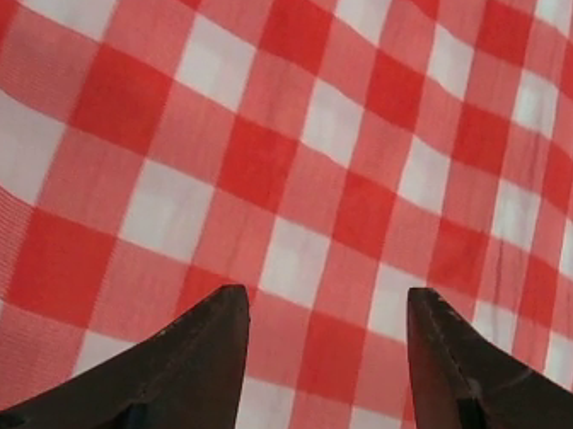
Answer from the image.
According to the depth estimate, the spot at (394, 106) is 31.3cm from the camera.
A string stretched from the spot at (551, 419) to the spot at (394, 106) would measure 25.3cm.
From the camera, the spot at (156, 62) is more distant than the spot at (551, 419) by 18.6cm.
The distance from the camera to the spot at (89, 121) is 24.2cm.
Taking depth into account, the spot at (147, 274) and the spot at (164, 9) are 10.2cm apart.
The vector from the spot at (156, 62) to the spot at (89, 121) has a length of 3.5cm.
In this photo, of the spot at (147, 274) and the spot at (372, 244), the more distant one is the spot at (372, 244).
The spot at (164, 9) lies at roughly 26.2cm from the camera.
